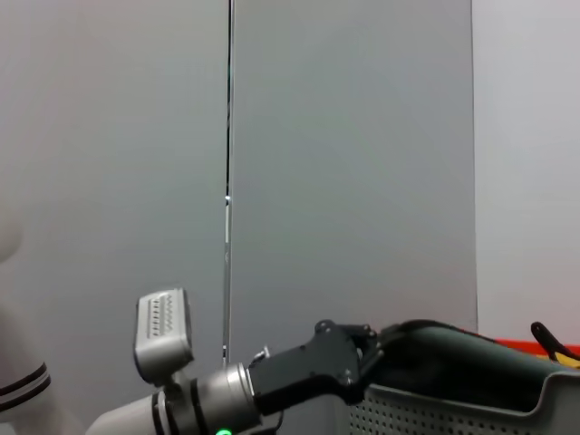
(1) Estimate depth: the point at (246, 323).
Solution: about 29.2in
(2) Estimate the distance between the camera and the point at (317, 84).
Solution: about 31.1in
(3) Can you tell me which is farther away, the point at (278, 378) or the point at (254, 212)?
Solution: the point at (254, 212)
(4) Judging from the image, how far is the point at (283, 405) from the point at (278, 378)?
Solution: about 0.8in
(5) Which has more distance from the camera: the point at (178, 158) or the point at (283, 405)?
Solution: the point at (178, 158)
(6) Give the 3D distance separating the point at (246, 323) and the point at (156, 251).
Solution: about 6.1in
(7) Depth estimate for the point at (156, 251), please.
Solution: about 28.3in
